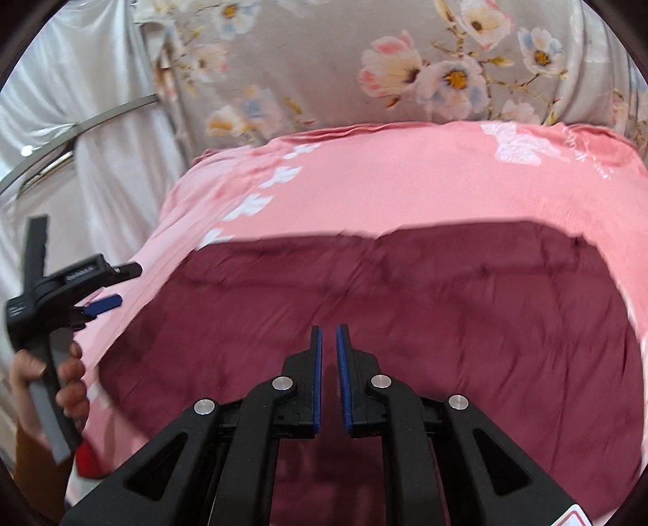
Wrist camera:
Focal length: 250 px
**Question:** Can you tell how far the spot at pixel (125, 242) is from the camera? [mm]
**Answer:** 554 mm

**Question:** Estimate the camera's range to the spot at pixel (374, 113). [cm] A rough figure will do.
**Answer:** 60 cm

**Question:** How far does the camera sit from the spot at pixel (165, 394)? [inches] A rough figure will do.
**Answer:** 6 in

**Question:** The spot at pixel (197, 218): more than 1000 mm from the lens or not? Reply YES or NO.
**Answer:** NO

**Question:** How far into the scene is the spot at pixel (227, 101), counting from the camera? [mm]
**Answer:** 634 mm

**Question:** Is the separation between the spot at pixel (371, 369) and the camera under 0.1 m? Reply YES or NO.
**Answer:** YES

